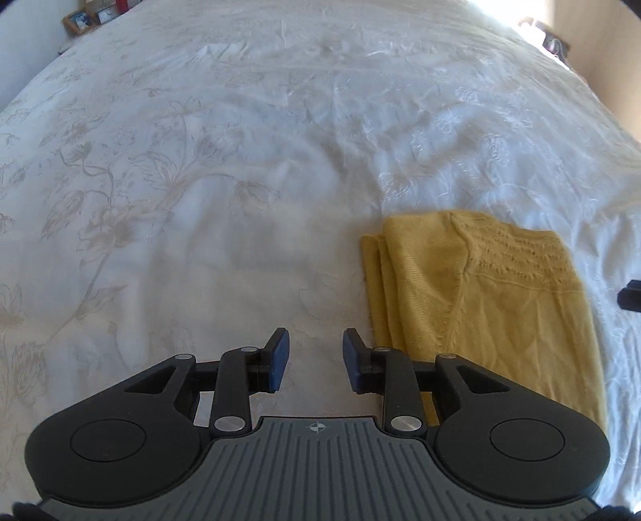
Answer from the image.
Query: Report the point-to-point distance between the spot at pixel 137,347 and the spot at pixel 445,81. Measure in centimeters. Answer in a sentence.
Result: The real-world distance between the spot at pixel 137,347 and the spot at pixel 445,81 is approximately 51.4 cm.
Query: is the spot at pixel 562,376 more distant from the lens than the spot at pixel 125,118
True or false?
Result: False.
Query: What's the depth to the spot at pixel 432,250? Measure in centimeters. Answer in a sentence.
Result: The distance from the camera to the spot at pixel 432,250 is 21.3 cm.
Query: Would you say the spot at pixel 490,81 lies more than 23 cm from where the camera is? True or false?
Result: True.
Query: Estimate, in the real 3D scene, the distance from the spot at pixel 296,254 to the spot at pixel 490,81. Measure in centimeters. Answer in a sentence.
Result: The distance separating the spot at pixel 296,254 and the spot at pixel 490,81 is roughly 53.6 cm.
Query: How much further from the camera does the spot at pixel 445,81 appear to be than the spot at pixel 137,347? Measure in centimeters. Answer in a sentence.
Result: Taking the spot at pixel 137,347 as the reference, the spot at pixel 445,81 is farther away by 20.0 cm.
Query: From the spot at pixel 432,250, how far is the spot at pixel 125,118? Measure in centimeters. Answer in a sentence.
Result: Measured in 3D, the distance from the spot at pixel 432,250 to the spot at pixel 125,118 is 37.6 cm.
